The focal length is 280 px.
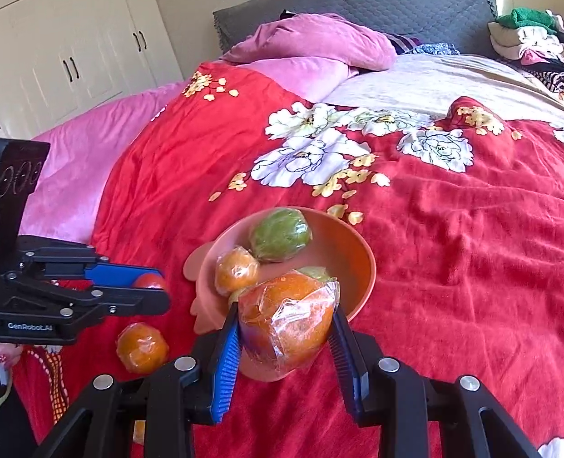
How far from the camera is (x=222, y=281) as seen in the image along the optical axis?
220 mm

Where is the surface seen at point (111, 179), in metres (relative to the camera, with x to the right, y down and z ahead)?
(-0.274, -0.082, 0.383)

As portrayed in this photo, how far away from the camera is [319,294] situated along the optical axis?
0.102m

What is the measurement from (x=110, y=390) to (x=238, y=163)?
1.265 ft

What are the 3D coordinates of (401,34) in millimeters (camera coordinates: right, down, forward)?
(772, -1294, 1381)

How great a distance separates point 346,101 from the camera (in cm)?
60.9

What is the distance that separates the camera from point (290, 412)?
13.7 cm

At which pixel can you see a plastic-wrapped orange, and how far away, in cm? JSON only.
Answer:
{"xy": [289, 324], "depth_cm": 9.1}

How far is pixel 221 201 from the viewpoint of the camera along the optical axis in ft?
1.070

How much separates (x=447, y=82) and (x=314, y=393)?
89.5 cm

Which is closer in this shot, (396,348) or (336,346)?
(336,346)

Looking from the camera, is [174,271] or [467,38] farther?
[467,38]

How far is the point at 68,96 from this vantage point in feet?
5.072

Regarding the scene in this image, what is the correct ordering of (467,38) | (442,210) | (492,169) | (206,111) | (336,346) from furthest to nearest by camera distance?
(467,38)
(206,111)
(492,169)
(442,210)
(336,346)

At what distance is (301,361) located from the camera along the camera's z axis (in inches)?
3.69

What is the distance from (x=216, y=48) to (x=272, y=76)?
217.2 cm

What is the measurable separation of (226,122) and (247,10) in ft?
6.534

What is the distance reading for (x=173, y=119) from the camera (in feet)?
1.366
